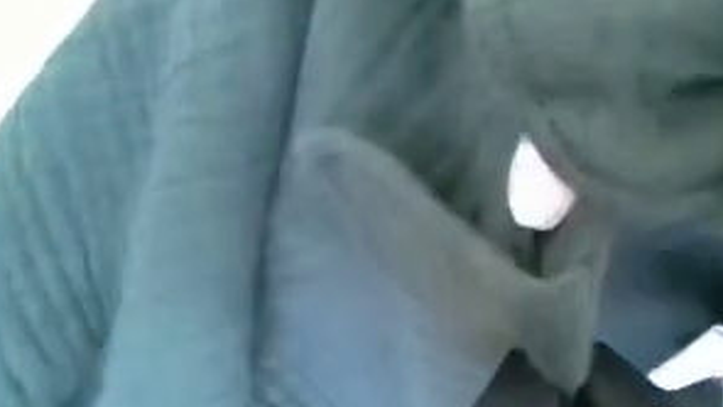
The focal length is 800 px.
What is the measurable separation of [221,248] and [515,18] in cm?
6.4

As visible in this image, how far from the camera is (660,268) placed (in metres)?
0.103

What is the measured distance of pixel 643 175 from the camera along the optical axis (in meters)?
0.095

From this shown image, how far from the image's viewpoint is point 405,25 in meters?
0.113

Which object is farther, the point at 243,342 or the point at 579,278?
the point at 243,342

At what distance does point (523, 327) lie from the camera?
3.95 inches

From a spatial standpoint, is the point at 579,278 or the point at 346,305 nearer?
the point at 579,278

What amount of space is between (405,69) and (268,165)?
2.9 cm

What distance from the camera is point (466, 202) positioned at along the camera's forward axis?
0.108 meters

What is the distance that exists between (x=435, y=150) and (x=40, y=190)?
78 mm

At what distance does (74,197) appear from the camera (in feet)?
0.491

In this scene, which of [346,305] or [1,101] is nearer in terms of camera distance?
[346,305]

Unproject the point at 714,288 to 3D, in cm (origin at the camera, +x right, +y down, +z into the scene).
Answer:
(4.9, 1.2, 10.4)

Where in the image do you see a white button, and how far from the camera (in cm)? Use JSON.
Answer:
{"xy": [535, 187], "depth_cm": 10.2}

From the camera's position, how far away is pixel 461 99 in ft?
0.357

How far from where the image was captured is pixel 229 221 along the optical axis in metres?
0.133

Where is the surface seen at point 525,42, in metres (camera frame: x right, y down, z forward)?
(0.020, -0.019, 0.096)

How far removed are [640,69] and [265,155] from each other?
60 mm
